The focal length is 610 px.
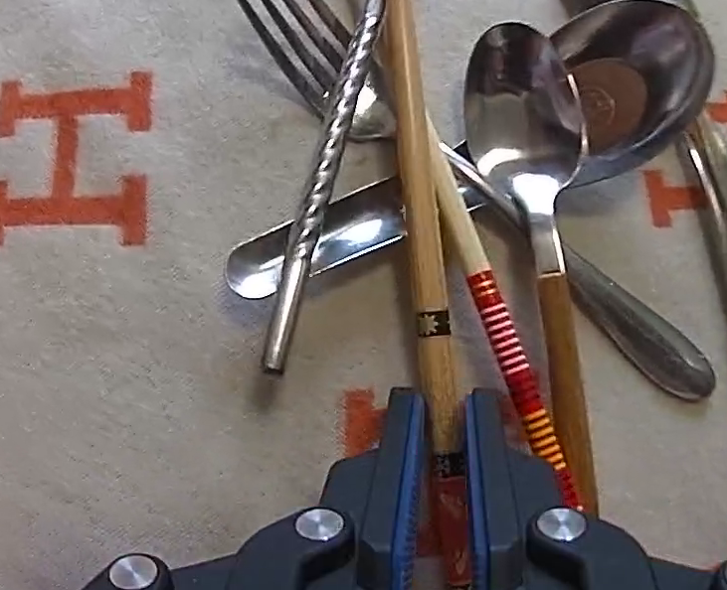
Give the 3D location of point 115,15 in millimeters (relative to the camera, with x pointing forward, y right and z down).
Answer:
(145, -70, -73)

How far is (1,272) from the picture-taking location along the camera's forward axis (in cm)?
13.2

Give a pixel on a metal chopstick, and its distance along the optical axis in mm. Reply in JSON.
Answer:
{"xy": [347, 92], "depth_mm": 138}

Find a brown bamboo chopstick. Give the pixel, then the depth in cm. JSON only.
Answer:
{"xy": [407, 92], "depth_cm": 13.3}

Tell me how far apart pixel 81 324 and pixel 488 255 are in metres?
0.098

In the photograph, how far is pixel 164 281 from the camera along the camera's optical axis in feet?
0.445

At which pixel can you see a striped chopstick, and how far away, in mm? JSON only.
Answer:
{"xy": [466, 231], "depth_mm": 134}

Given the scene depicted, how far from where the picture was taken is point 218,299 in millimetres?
136

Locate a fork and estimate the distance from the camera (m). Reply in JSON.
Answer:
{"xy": [287, 23], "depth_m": 0.149}

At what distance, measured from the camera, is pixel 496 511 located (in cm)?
8.4

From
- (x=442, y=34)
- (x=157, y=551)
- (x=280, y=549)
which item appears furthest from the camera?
(x=442, y=34)

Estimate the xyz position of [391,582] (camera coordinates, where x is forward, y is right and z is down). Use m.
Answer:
(0.077, 0.003, 0.039)

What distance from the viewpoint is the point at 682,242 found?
0.151 meters

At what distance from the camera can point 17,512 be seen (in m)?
0.123

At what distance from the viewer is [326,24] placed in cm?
14.9

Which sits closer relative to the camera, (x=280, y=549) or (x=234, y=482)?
(x=280, y=549)

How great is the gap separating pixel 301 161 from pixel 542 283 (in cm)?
6.3

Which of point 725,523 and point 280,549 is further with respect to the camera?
point 725,523

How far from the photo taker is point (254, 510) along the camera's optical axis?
0.130 m

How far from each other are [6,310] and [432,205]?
0.105 metres

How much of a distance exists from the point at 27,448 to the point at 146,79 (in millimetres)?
95
